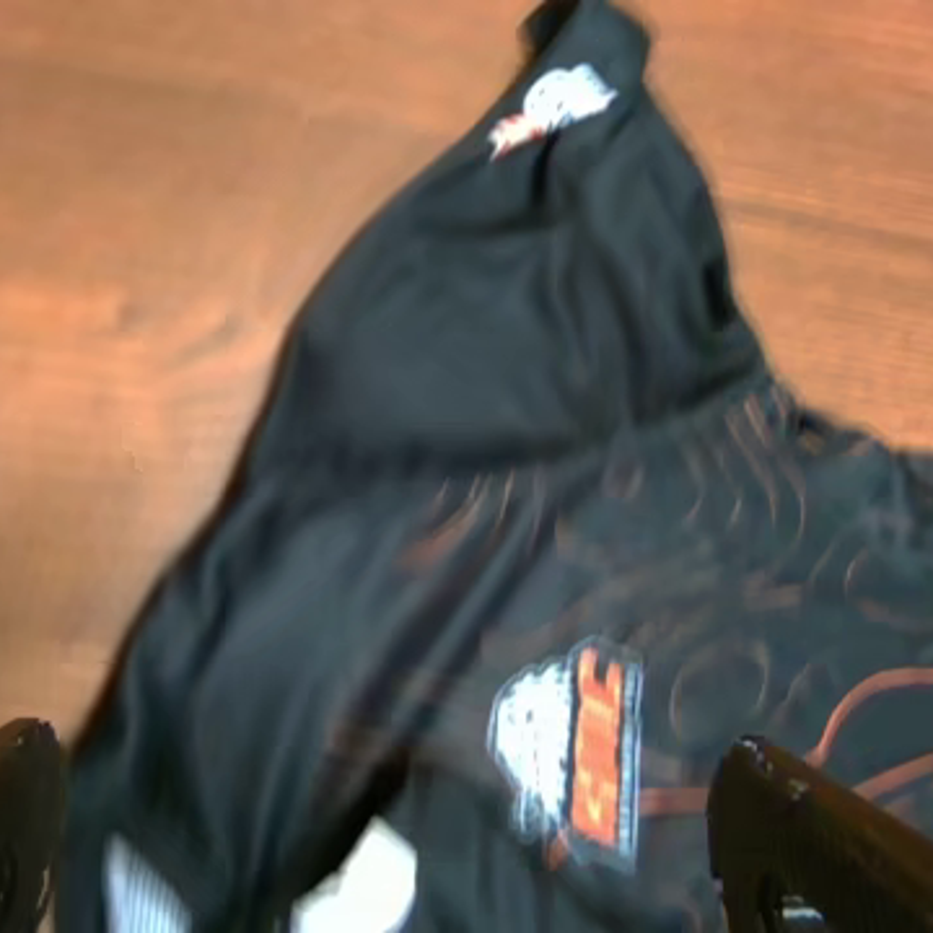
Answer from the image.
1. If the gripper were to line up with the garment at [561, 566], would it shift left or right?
right
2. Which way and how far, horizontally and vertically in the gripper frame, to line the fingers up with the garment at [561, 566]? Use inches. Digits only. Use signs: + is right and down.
(2.5, 3.9)
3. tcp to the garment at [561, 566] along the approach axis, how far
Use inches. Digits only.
7.7
